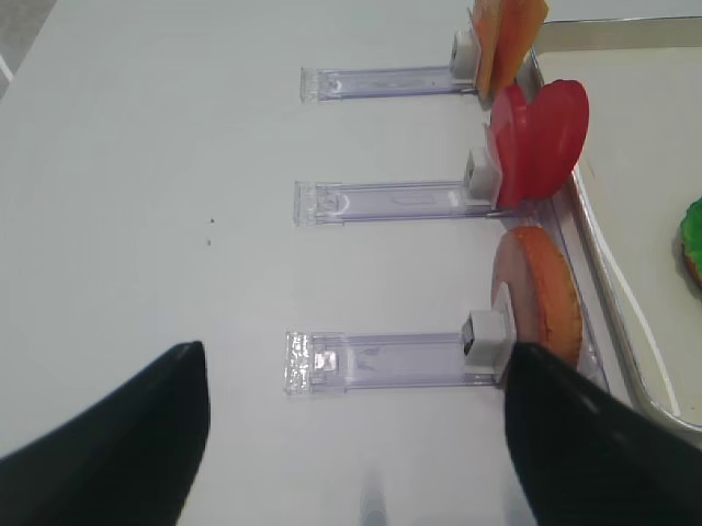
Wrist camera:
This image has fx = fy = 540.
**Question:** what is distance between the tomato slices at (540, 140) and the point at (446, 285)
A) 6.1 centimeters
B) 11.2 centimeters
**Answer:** B

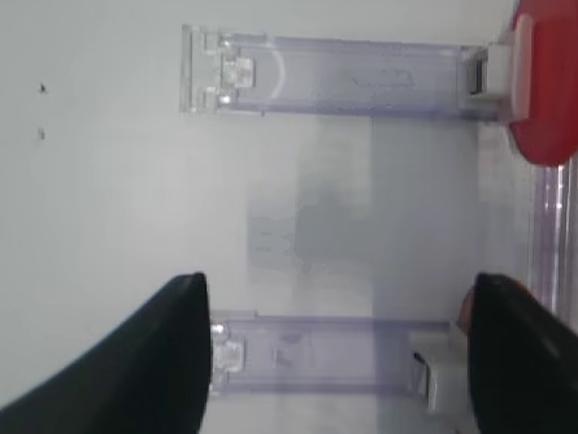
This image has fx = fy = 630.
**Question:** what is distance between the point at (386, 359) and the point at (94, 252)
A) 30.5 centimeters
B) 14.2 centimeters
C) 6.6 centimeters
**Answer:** B

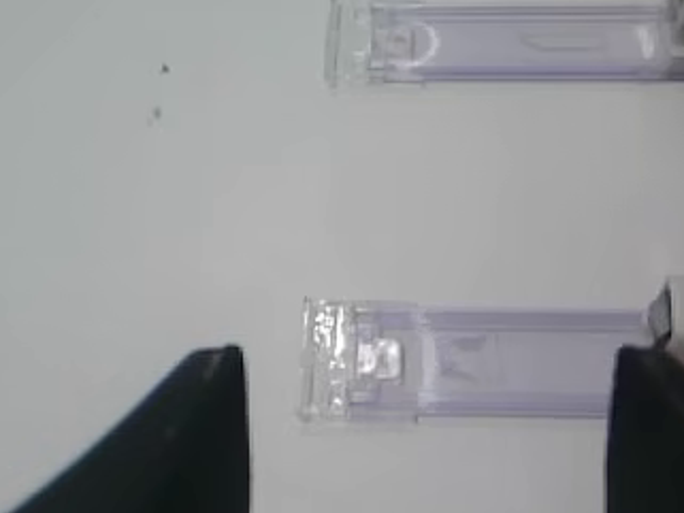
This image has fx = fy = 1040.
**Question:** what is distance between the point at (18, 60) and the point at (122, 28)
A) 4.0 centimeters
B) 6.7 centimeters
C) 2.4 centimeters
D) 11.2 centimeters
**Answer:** A

